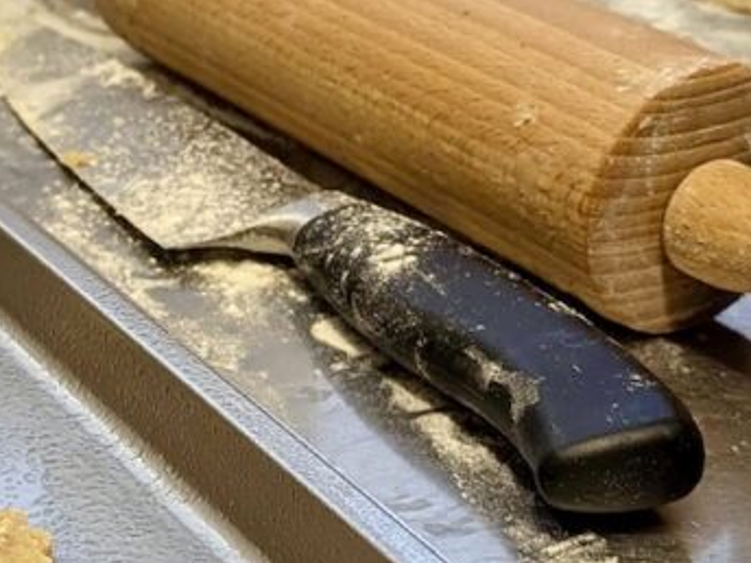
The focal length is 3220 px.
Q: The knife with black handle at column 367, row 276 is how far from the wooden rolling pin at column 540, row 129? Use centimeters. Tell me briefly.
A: My estimate is 5.9 cm.
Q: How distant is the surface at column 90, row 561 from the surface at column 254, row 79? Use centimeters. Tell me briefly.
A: My estimate is 21.2 cm.
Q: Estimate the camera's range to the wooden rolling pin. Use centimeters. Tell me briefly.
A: Looks like 82.2 cm.
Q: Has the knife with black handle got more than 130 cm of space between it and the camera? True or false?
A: False.
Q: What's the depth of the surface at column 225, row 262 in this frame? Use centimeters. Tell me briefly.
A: Somewhere near 87.8 cm.
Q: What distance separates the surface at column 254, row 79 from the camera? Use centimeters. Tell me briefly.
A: The depth is 93.1 cm.
